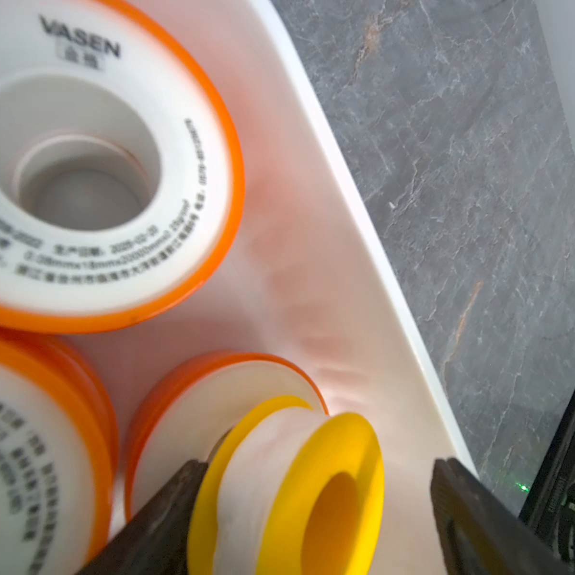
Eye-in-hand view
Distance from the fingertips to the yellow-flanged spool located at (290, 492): 25 mm.
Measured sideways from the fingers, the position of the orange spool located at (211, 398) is 33 mm to the left.
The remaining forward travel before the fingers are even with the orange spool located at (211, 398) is 11 mm.
